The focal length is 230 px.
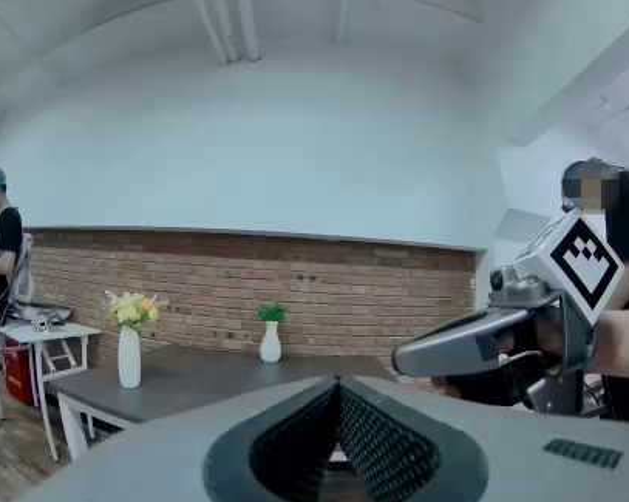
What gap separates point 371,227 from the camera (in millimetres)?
1290

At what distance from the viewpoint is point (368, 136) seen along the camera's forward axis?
141.2 cm

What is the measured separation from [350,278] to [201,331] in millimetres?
947

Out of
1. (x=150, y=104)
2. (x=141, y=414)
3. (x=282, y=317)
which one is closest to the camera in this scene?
(x=141, y=414)

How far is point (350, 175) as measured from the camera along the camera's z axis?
4.434ft

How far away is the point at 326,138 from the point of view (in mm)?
1403

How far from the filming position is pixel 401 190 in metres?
1.34

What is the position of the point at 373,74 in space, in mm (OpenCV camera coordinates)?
(422, -1372, 1543)

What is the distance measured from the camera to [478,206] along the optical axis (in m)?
1.34

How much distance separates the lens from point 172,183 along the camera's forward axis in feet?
4.39

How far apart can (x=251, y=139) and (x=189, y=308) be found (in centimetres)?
110.3

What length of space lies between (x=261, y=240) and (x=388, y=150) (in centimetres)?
97.8

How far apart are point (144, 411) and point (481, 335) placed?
784 mm

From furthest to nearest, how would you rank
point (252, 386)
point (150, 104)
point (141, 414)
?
point (150, 104) > point (252, 386) > point (141, 414)

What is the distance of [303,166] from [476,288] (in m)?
1.40

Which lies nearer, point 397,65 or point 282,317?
point 282,317

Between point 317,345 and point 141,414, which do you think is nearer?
point 141,414

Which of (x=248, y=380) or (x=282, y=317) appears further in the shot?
(x=282, y=317)

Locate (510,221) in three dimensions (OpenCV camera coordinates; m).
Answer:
(1.205, -0.202, 1.159)

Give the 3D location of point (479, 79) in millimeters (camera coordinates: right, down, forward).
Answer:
(1338, -1481, 1443)

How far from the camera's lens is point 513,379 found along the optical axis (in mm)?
135

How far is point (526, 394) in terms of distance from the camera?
0.376 feet

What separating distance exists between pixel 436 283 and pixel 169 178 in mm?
1825
